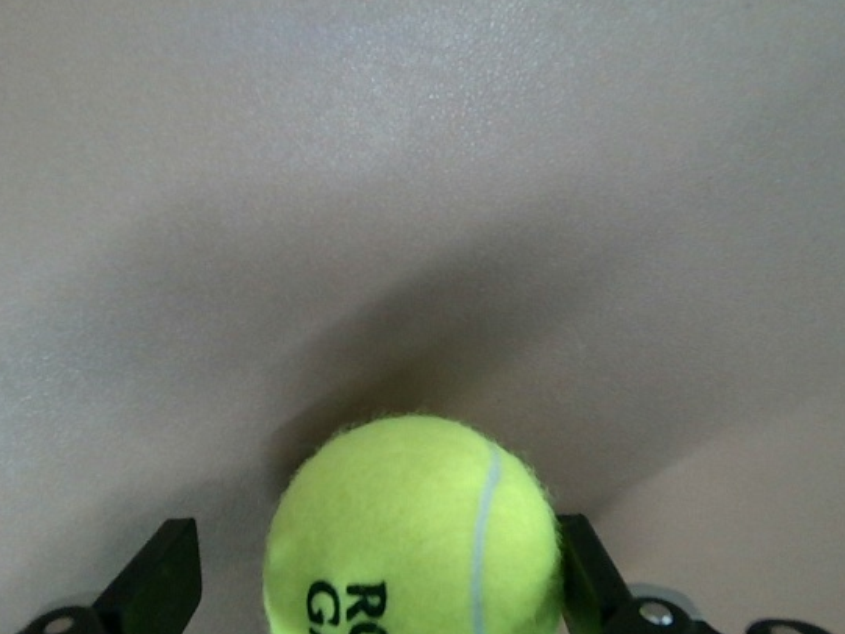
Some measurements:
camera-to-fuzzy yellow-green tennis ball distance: 11.6cm
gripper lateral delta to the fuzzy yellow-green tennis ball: 0.9cm to the right
